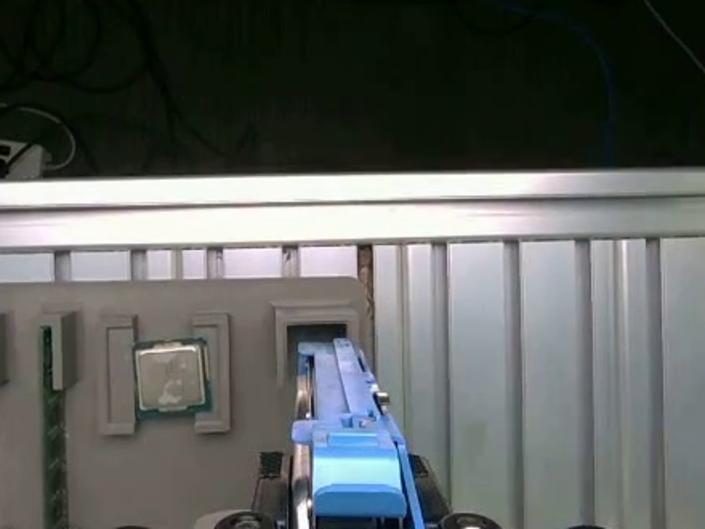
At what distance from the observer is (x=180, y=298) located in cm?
32.0

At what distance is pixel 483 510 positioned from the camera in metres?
0.353

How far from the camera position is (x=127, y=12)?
1.099 meters

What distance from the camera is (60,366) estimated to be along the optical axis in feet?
0.966

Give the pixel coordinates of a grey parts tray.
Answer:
(250, 467)

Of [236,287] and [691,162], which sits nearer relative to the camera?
[236,287]

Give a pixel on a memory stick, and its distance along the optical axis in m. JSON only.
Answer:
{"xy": [50, 435], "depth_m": 0.298}

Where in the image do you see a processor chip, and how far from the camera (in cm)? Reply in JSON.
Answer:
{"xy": [170, 377], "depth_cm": 31.0}

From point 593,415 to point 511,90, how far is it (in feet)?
3.066

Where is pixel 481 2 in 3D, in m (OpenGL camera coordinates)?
(0.239, 0.487, -1.167)

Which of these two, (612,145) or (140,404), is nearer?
(140,404)

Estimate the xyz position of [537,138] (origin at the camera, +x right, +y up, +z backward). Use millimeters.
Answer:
(344, 235, -1194)

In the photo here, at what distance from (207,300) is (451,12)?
3.292 ft

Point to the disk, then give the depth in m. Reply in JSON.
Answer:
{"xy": [343, 425], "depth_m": 0.161}

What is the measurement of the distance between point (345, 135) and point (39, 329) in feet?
2.984

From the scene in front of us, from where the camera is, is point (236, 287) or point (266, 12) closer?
point (236, 287)

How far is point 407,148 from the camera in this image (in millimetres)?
1165

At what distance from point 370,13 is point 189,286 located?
0.956 metres

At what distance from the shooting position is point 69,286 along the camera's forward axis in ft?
1.036

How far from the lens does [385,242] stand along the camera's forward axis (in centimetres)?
34.1

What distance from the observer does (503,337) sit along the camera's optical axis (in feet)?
1.150
